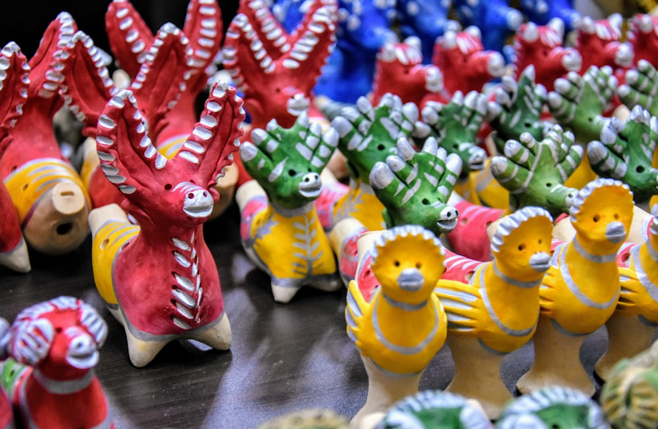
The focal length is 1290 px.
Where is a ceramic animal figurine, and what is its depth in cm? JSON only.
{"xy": [162, 226], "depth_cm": 45.1}
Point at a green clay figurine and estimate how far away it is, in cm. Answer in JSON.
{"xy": [287, 206], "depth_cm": 51.7}
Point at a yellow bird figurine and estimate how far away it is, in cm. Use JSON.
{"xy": [580, 285], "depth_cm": 43.8}
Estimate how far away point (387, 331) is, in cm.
41.3
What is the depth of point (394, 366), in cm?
41.8
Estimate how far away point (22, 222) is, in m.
0.536
